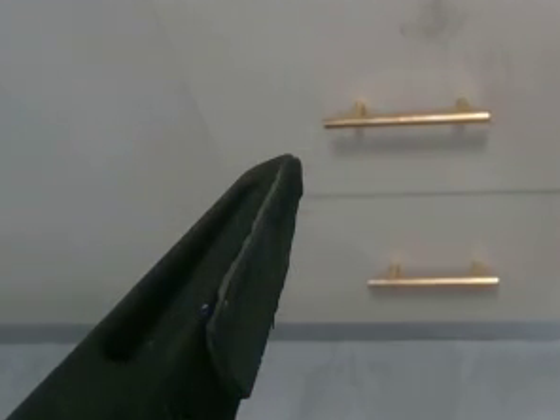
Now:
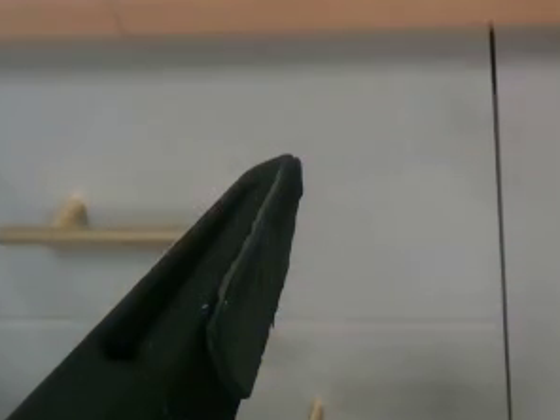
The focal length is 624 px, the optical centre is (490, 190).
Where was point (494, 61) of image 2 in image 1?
out of view
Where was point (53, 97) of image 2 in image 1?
out of view
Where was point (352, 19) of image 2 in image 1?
out of view
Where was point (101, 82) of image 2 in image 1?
out of view
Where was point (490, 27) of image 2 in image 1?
out of view
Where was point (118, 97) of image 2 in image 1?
out of view
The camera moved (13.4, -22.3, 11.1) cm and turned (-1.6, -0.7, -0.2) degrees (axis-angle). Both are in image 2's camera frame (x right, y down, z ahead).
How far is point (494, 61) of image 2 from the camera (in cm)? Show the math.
Same point in image 1: out of view, so can't triangulate
Estimated depth ≈ 31.7 cm
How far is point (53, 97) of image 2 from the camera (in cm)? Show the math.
Same point in image 1: out of view, so can't triangulate
Estimated depth ≈ 32.2 cm
